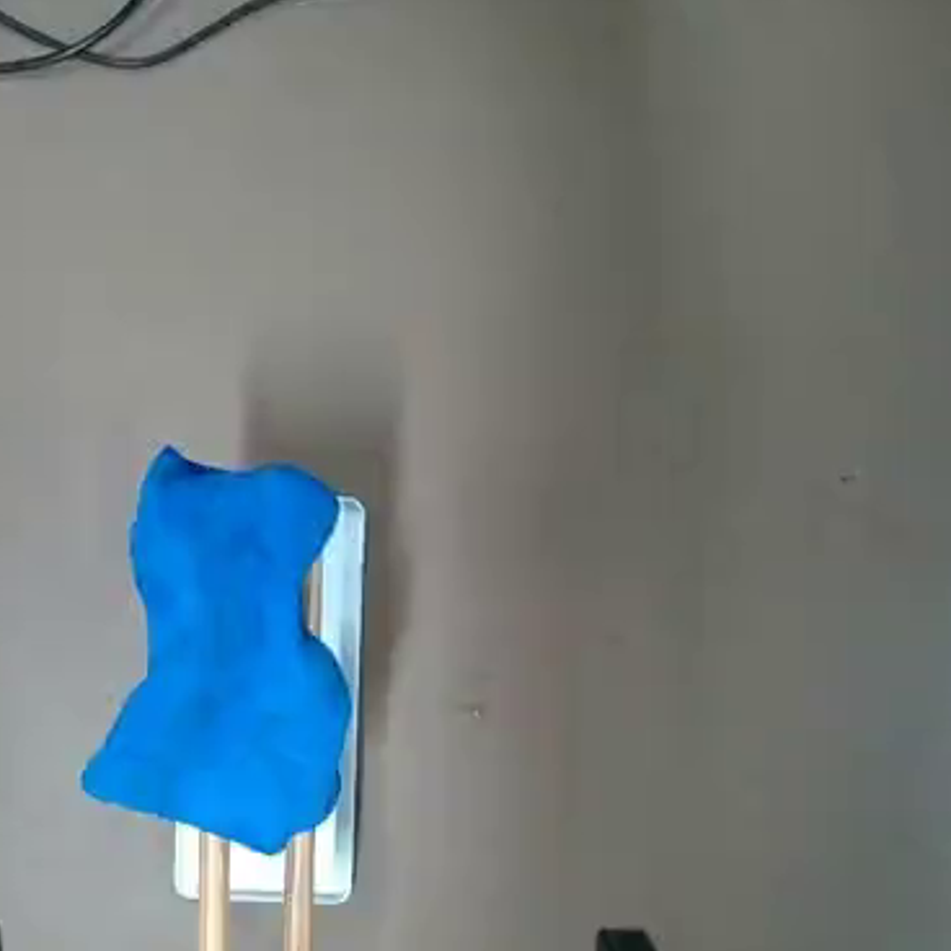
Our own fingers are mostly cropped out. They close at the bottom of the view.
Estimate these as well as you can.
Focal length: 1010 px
### Distance from the jaw tips to the bright blue rag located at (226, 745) along the approach axis (centimetres)?
26.1cm

### How far to the left or right of where the gripper is pointing is the bright blue rag (centimetres)?
5.2cm to the left

